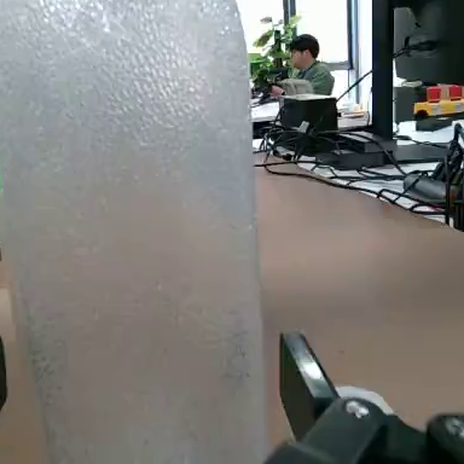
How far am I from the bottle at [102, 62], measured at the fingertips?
9.3 centimetres away.
